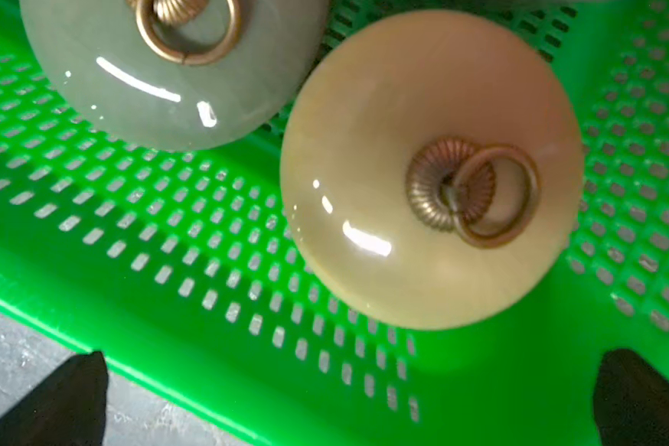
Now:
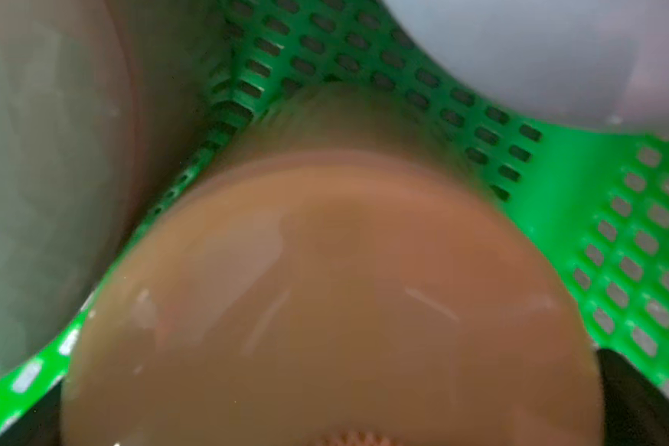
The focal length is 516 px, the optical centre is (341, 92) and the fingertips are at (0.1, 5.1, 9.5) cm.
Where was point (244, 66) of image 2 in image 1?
[340, 4]
